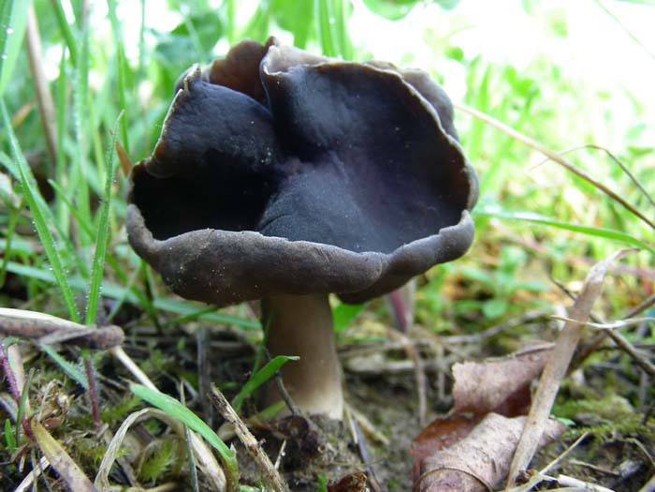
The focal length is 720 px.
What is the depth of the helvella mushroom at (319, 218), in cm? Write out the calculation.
Opposite edges: (391, 64), (212, 304)
Real size ≈ 4.4 cm
Size in the image = sqrt((391 - 212)^2 + (304 - 64)^2) = 299 px
Distance from the camera = focal length * real size / size in the image = 720 * 4.4 / 299 = 10.6 cm
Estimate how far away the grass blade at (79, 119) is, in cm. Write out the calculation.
Opposite edges: (80, 24), (82, 213)
Real size ≈ 4.3 cm
Size in the image = sqrt((82 - 80)^2 + (213 - 24)^2) = 189 px
Distance from the camera = focal length * real size / size in the image = 720 * 4.3 / 189 = 16.4 cm
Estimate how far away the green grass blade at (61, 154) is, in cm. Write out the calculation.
Opposite edges: (62, 48), (63, 229)
Real size ≈ 4.2 cm
Size in the image = sqrt((63 - 62)^2 + (229 - 48)^2) = 181 px
Distance from the camera = focal length * real size / size in the image = 720 * 4.2 / 181 = 16.7 cm
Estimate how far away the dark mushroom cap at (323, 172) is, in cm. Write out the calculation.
Opposite edges: (130, 179), (477, 179)
Real size ≈ 5.1 cm
Size in the image = 477 - 130 = 347 px
Distance from the camera = focal length * real size / size in the image = 720 * 5.1 / 347 = 10.6 cm
